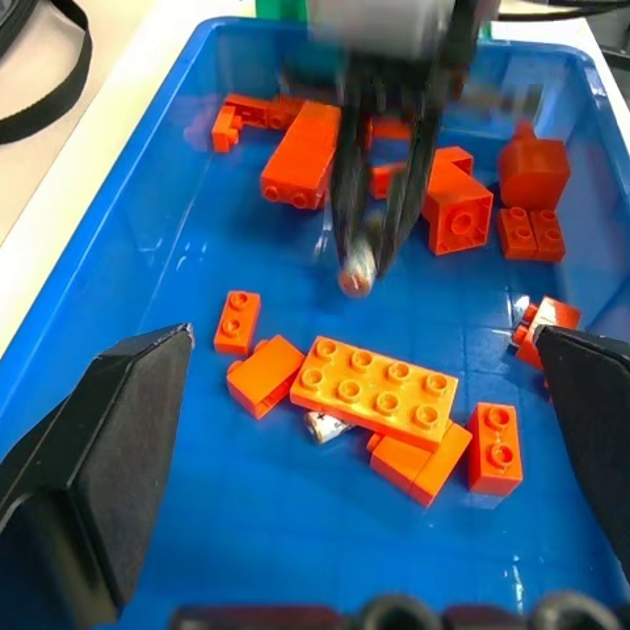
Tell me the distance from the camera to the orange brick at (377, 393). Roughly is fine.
It's roughly 194 mm from the lens.
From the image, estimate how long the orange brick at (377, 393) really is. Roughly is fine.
Looks like 56 mm.
